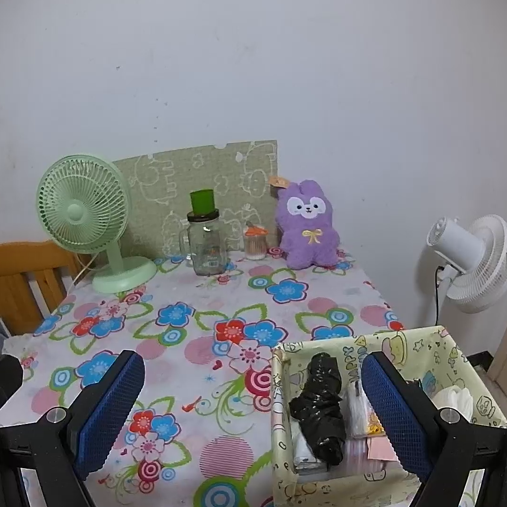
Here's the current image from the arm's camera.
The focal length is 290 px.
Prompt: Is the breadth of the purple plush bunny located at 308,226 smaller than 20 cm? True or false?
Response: true

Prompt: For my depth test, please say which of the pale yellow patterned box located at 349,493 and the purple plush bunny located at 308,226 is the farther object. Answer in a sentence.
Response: Of the pale yellow patterned box located at 349,493 and the purple plush bunny located at 308,226, the camera is farther from the purple plush bunny.

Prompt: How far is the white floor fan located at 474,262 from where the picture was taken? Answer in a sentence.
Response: The z-distance from the camera to the white floor fan located at 474,262 is 60 cm.

